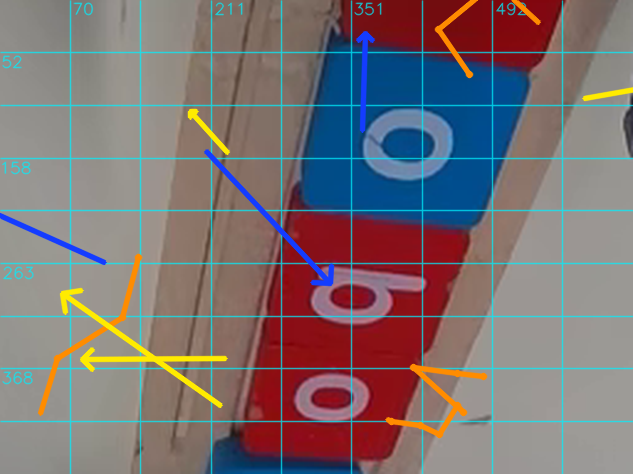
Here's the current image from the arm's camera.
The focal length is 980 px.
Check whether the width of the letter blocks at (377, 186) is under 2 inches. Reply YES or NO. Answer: YES
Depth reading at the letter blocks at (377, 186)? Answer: 5.5 inches
